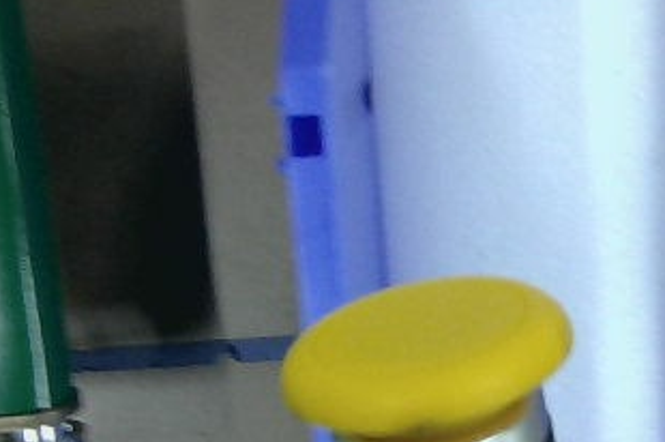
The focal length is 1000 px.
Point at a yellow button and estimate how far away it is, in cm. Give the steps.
Location: (425, 365)
Edge pixels: (286, 391), (570, 344)
Apparent size = √((570 - 286)² + (391 - 344)²) = 288 px
True size ≈ 4.1 cm
Distance from the camera = focal length · true size / apparent size = 1000 · 4.1 / 288 = 14.2 cm
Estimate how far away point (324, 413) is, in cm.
13.6
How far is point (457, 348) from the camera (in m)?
0.138
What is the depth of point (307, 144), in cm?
24.3
